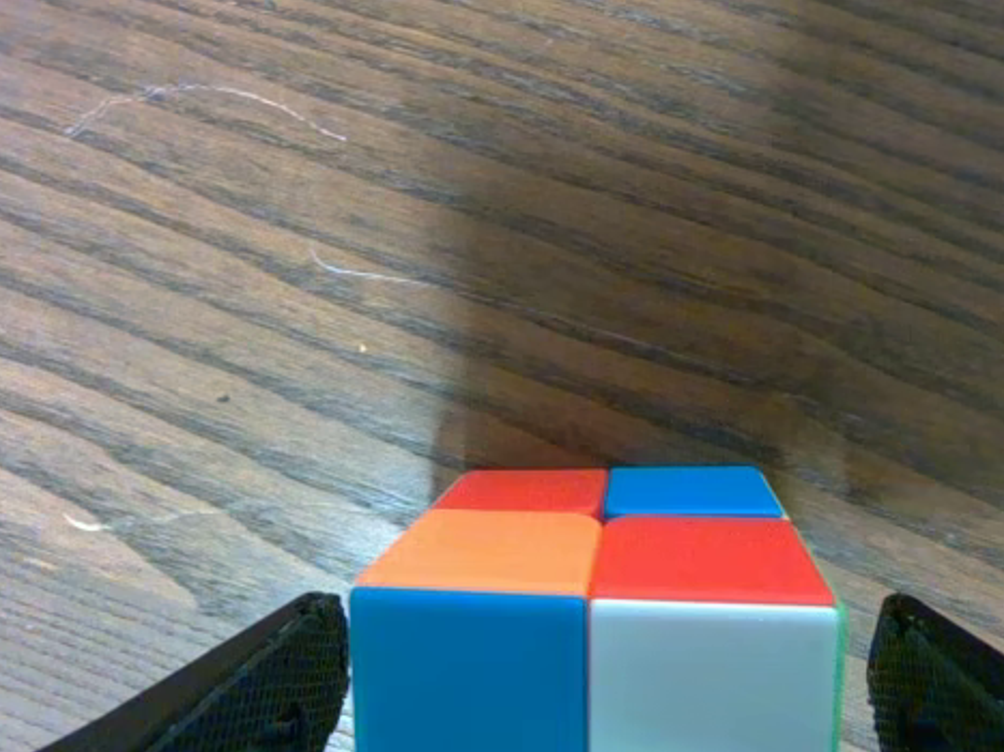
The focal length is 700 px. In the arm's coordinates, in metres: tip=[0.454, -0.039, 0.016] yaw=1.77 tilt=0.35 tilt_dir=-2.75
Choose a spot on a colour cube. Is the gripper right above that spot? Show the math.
Colour cube: pixel (598, 611)
Going straight down, the gripper lands at: (588, 632)
Offset right in the picture ≈ 0.003 m
Offset up in the picture ≈ 0.014 m
Picture right, in the arm's axes = (cos(yaw), sin(yaw)) = (cos(1.77), sin(1.77)) = (-0.198, 0.980)
Picture up, in the arm's axes = (-sin(yaw), cos(yaw)) = (-0.980, -0.198)
Move = offset right · picture right + offset up · picture up = 0.003 · (-0.198, 0.980) + 0.014 · (-0.980, -0.198) = (-0.014, 0.000) m
Goal = tip + move = (0.454, -0.039) + (-0.014, 0.000) = (0.440, -0.039) m
Length of the move = √((-0.014)² + 0.000²) = 0.014 m
Lined up (within 0.02 m)? 0.014 < 0.02, so yes
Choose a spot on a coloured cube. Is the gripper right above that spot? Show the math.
Coloured cube: pixel (716, 613)
Going straight down, the gripper lands at: (588, 632)
Offset right in the picture ≈ 0.014 m
Offset up in the picture ≈ 0.014 m
Picture right, in the arm's axes = (cos(yaw), sin(yaw)) = (cos(1.77), sin(1.77)) = (-0.198, 0.980)
Picture up, in the arm's axes = (-sin(yaw), cos(yaw)) = (-0.980, -0.198)
Move = offset right · picture right + offset up · picture up = 0.014 · (-0.198, 0.980) + 0.014 · (-0.980, -0.198) = (-0.016, 0.011) m
Goal = tip + move = (0.454, -0.039) + (-0.016, 0.011) = (0.438, -0.028) m
Length of the move = √((-0.016)² + 0.011²) = 0.019 m
Lined up (within 0.02 m)? 0.019 < 0.02, so yes
